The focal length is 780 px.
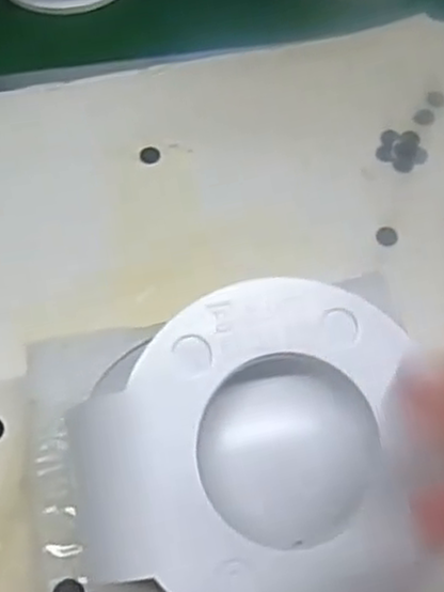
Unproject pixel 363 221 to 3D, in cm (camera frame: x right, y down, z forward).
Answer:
(7.0, -3.7, 38.1)

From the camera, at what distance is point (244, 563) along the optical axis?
7.51 inches

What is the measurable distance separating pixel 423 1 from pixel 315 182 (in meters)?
1.667

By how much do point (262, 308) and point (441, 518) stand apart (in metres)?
0.081

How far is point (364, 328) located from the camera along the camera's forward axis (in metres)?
0.207

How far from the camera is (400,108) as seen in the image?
0.420 m

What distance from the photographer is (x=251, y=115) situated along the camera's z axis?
0.416 metres

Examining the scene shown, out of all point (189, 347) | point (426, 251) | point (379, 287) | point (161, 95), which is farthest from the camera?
point (161, 95)

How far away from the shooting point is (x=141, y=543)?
0.191 meters

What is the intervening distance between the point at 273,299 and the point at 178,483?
2.03 inches

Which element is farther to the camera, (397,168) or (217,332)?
(397,168)

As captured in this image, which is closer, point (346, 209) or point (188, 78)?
point (346, 209)

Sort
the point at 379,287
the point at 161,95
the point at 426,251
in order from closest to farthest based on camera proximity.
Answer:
the point at 379,287, the point at 426,251, the point at 161,95

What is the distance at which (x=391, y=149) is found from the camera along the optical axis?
15.97 inches

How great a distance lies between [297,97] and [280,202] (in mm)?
74

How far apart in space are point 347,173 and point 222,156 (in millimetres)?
65

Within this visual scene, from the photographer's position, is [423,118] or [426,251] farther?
[423,118]

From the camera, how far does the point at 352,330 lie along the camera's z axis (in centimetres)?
20.6

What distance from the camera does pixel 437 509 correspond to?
13.9 centimetres

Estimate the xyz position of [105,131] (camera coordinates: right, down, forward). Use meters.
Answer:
(-0.060, -0.085, 0.398)

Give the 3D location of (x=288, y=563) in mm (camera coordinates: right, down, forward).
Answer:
(16, 63, 193)

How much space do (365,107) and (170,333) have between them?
0.878ft

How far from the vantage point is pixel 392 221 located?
38.2cm
